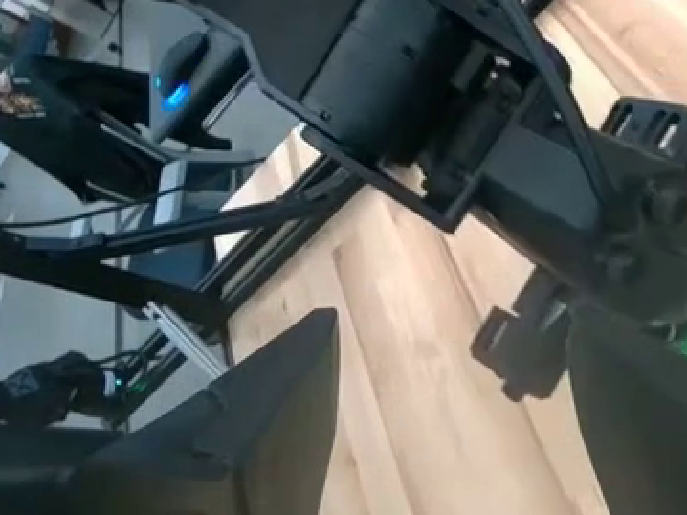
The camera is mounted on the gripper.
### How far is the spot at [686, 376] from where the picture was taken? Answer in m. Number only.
0.075

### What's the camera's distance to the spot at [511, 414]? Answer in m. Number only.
0.492

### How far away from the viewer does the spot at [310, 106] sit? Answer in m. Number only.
0.242

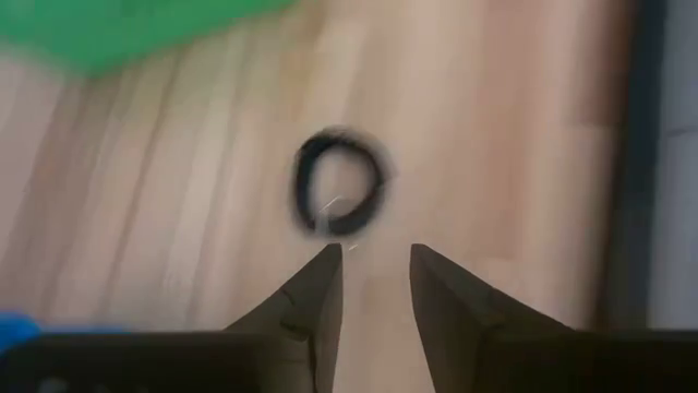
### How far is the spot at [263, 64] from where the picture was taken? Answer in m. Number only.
0.177

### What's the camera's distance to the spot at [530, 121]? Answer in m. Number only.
0.179

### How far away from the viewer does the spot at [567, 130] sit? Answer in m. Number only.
0.180

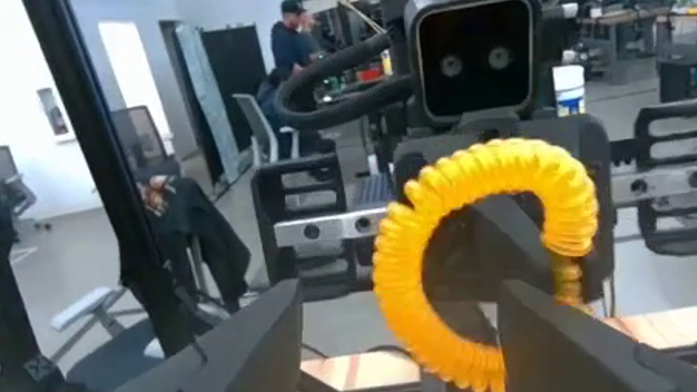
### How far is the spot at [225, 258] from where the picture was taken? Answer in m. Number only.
1.710

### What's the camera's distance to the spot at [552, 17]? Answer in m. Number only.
0.193

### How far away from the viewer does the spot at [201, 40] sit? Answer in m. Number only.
5.457

